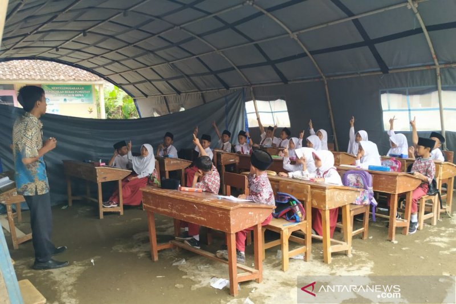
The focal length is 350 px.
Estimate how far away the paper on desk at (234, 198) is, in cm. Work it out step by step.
Endpoints: (216, 195), (251, 201)
Actual size ~ 36.6 cm
Apparent size = sqrt((251 - 216)**2 + (201 - 195)**2) = 36 px
Distance = focal length * actual size / apparent size = 350 * 36.6 / 36 = 355.8 cm
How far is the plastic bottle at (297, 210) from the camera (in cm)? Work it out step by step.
Endpoints: (294, 200), (299, 222)
Actual size ~ 25.8 cm
Apparent size = sqrt((299 - 294)**2 + (222 - 200)**2) = 23 px
Distance = focal length * actual size / apparent size = 350 * 25.8 / 23 = 392.6 cm
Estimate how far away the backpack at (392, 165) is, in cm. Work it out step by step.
Endpoints: (381, 164), (401, 164)
Actual size ~ 34.3 cm
Apparent size = 401 - 381 = 20 px
Distance = focal length * actual size / apparent size = 350 * 34.3 / 20 = 600.2 cm
